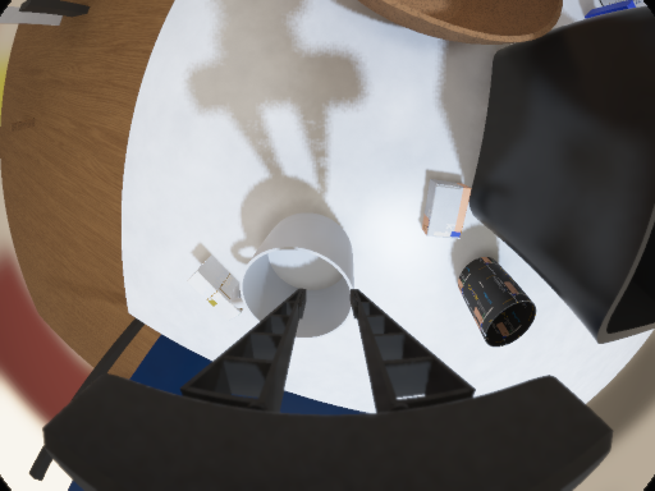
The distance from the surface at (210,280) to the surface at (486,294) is 289 millimeters.
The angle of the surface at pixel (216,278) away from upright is 0 deg.
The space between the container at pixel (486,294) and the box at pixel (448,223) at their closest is 48 millimeters.
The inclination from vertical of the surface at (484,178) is 0 deg.
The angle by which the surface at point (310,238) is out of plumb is 0 deg.
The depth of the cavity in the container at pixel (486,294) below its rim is 81 millimeters.
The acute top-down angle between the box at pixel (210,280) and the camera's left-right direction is 51 deg.
